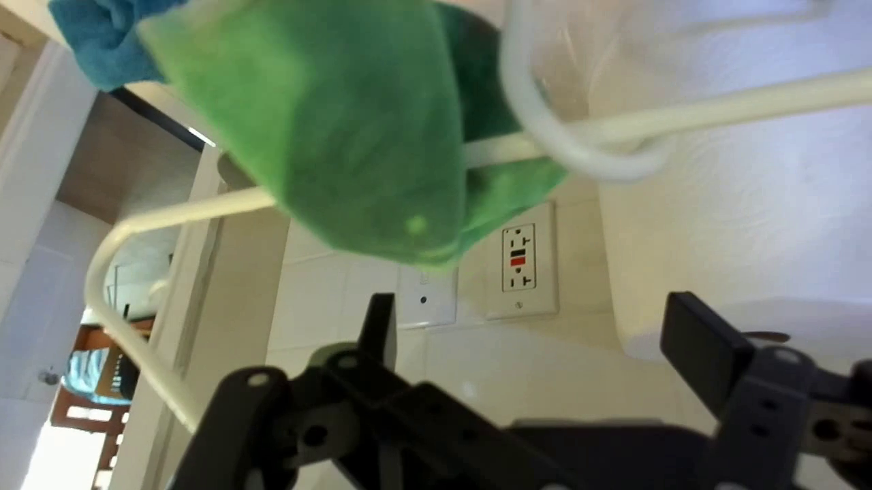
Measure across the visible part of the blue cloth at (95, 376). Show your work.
Actual span ≈ 42.4 cm
Opposite edges: (95, 350), (95, 403)
Span in the image = 403 − 350 = 53 px
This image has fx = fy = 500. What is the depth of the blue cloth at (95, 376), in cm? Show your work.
Depth = focal length × actual span ÷ span in the image = 500 × 42.4 ÷ 53 = 400.0 cm
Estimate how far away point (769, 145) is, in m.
0.269
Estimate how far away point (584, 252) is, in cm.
47.5
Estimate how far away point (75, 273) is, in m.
2.854
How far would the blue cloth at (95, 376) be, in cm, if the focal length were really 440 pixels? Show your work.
Depth = focal length × actual span ÷ span in the image = 440 × 42.4 ÷ 53 = 352.0 cm
